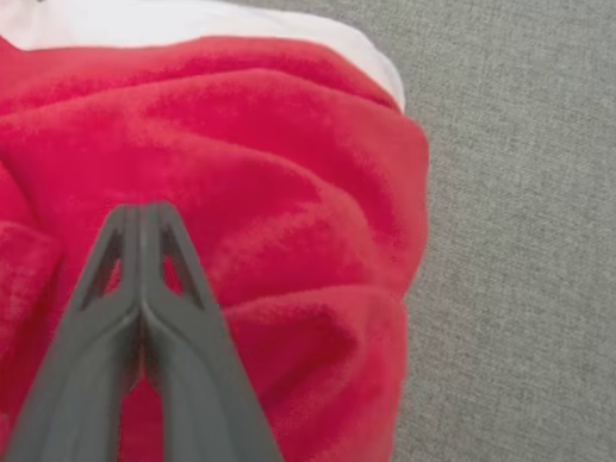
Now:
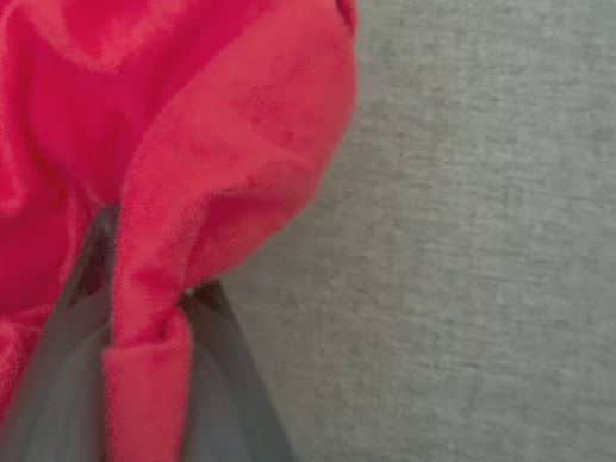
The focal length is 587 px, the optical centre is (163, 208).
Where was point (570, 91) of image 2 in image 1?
[568, 331]
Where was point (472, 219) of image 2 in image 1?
[492, 404]
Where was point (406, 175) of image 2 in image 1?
[453, 363]
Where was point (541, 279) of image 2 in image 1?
[532, 455]
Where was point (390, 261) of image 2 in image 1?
[434, 420]
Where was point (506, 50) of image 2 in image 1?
[530, 293]
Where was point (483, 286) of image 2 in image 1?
[493, 452]
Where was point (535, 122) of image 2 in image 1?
[543, 346]
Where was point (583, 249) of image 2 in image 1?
[562, 441]
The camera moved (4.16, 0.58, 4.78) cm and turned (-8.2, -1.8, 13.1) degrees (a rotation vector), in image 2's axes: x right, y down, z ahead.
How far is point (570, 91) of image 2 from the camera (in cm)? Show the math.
Match in image 1: (568, 331)
Lens distortion: small
Corrected for the turn = (568, 331) rotated by (8.2, 1.8, -13.1) degrees = (600, 150)
Parallax in y = 150 - 91 = 59 px
Pixels from centre = 150 - 208 = -58 px
Depth = (focal length · move down - pixels from centre · move ahead) / parallax = (587 · 0.58 - (-58) · 4.78) / 59 = (340.46 - (-277.24)) / 59 = 617.7 / 59 = 10.5 cm
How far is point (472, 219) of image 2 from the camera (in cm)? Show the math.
Match in image 1: (492, 404)
Lens distortion: small
Corrected for the turn = (492, 404) rotated by (8.2, 1.8, -13.1) degrees = (533, 238)
Parallax in x = 533 - 472 = 61 px
Pixels from centre = 533 - 163 = 370 px
Depth = (focal length · move right - pixels from centre · move ahead) / parallax = (587 · 4.16 - 370 · 4.78) / 61 = (2441.92 - 1768.6) / 61 = 673.32 / 61 = 11.0 cm
